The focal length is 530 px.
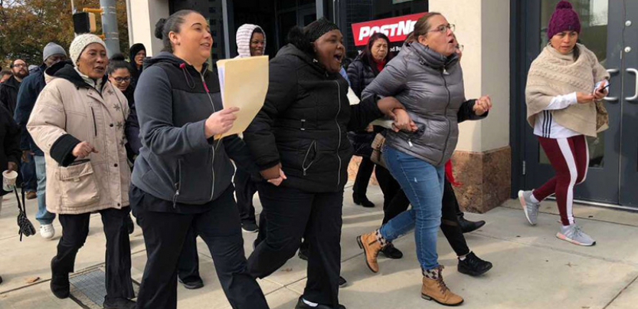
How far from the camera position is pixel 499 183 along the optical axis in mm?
5477

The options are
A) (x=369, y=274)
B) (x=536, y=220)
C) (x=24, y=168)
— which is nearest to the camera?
(x=369, y=274)

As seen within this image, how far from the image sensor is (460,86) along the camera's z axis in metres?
3.36

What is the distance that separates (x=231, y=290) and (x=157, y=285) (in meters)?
0.38

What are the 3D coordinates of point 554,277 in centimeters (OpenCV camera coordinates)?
(162, 84, 368)

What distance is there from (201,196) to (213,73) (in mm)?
690

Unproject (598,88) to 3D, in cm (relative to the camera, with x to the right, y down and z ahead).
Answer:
(206, -49, 393)

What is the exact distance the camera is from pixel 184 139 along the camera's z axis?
2.25 m

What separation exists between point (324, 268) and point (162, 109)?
135cm

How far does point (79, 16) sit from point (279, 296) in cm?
693

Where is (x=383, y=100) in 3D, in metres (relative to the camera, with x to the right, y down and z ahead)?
(0.39, -0.32, 3.21)

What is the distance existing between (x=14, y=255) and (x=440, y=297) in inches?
151

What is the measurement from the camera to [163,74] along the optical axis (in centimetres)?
247

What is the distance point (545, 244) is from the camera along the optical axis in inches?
172

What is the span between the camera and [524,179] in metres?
5.59

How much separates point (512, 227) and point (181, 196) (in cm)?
336

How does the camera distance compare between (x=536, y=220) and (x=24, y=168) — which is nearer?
(x=536, y=220)

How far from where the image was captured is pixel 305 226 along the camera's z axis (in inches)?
121

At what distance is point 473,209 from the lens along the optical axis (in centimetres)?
535

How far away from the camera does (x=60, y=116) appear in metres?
3.25

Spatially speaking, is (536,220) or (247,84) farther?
(536,220)

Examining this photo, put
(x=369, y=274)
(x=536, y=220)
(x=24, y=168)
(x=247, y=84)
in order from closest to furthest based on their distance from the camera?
(x=247, y=84) → (x=369, y=274) → (x=536, y=220) → (x=24, y=168)

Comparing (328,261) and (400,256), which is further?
(400,256)
